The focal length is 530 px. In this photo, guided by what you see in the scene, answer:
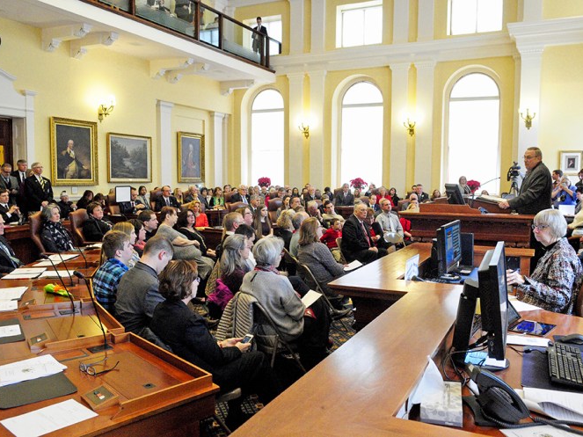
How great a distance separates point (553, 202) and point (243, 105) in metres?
10.0

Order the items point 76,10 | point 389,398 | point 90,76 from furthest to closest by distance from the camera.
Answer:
1. point 90,76
2. point 76,10
3. point 389,398

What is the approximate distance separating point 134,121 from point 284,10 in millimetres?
6019

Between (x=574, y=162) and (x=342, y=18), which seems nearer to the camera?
(x=574, y=162)

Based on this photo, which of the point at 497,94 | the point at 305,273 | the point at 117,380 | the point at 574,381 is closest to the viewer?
the point at 574,381

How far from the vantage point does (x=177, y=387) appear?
2111mm

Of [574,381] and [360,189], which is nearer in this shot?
[574,381]

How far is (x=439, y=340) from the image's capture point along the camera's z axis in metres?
2.11

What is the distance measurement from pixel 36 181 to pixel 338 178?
29.0 feet

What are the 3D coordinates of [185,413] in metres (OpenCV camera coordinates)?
(-0.41, 0.77, 2.11)

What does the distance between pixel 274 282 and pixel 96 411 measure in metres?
1.77

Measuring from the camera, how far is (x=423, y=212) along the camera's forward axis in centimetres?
588

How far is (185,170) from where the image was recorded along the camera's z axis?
14837 millimetres

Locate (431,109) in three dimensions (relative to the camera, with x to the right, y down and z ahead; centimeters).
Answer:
(372, -290, 1409)

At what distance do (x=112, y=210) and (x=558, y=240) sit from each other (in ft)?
29.0

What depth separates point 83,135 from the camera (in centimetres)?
1162

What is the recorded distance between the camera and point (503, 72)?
1337 cm

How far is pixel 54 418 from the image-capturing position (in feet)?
6.30

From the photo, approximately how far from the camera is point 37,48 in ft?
34.4

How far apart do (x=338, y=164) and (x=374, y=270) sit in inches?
482

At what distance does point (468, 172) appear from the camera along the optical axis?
564 inches

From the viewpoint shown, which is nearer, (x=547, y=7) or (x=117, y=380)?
(x=117, y=380)

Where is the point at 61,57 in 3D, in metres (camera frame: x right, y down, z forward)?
(-4.72, -3.30, 11.03)
